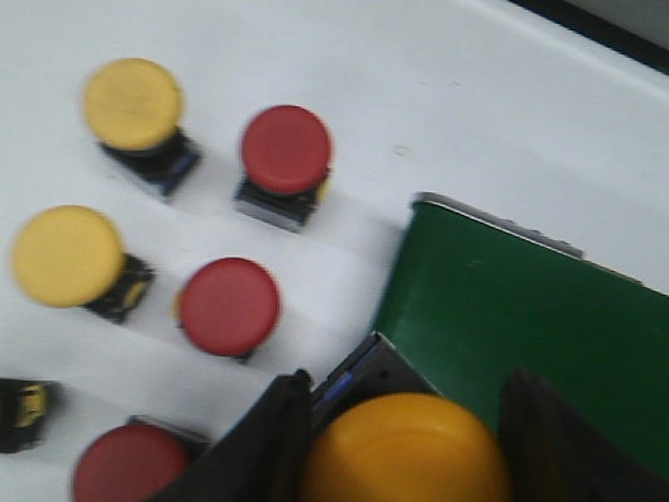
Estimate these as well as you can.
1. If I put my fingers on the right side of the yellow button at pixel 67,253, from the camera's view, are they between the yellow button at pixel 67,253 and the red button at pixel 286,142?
Yes.
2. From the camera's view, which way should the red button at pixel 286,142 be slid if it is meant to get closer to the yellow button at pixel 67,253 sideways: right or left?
Left.
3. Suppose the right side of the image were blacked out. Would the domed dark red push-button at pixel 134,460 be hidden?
No.
